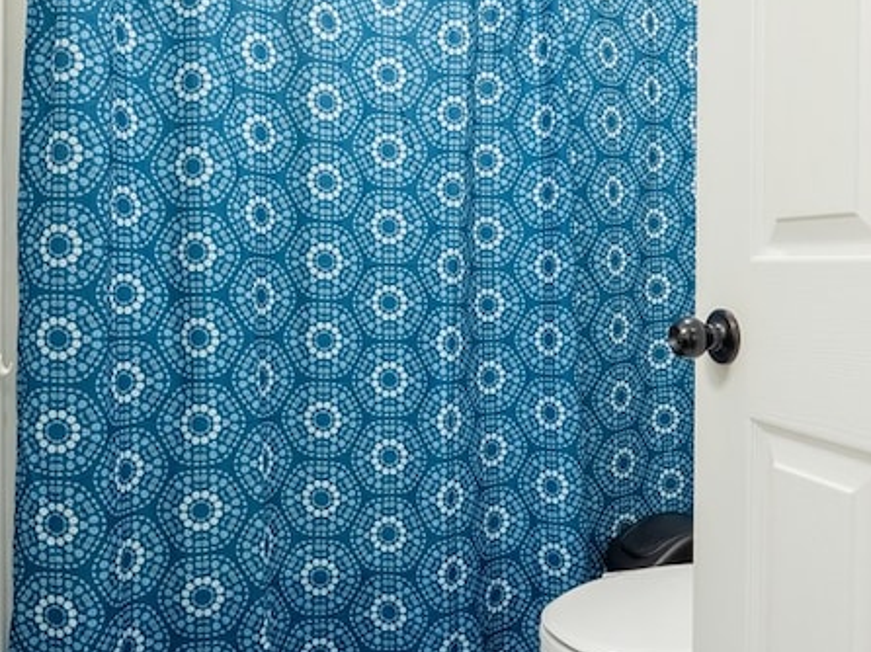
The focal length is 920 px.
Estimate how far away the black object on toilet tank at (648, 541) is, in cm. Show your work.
Edges: (605, 552), (693, 539)
Physical size ≈ 18.7 cm
Size in the image = √((693 − 605)² + (552 − 539)²) = 89 px
Depth = focal length × physical size ÷ size in the image = 920 × 18.7 ÷ 89 = 193.3 cm
